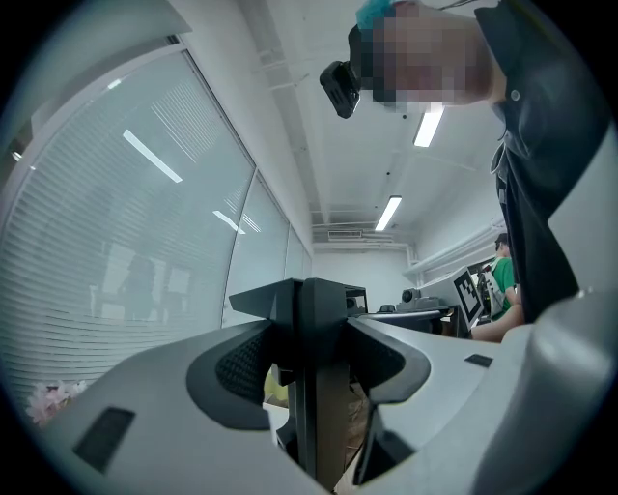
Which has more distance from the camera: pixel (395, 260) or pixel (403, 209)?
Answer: Pixel (395, 260), it's more distant.
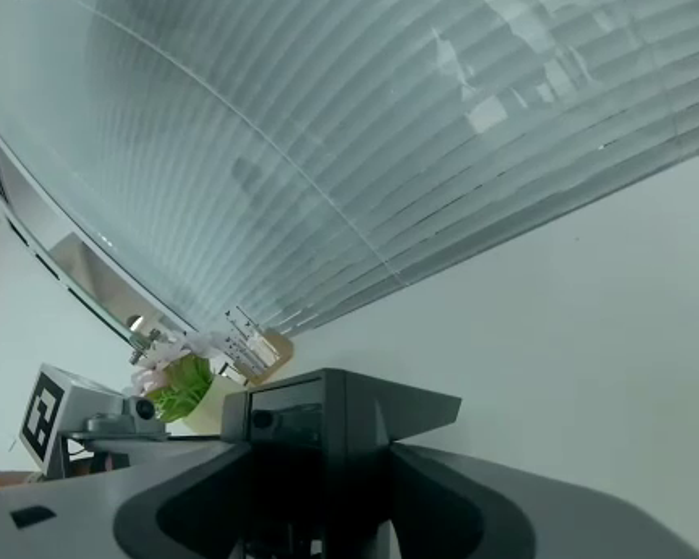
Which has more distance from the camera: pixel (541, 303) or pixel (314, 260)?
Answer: Pixel (314, 260), it's more distant.
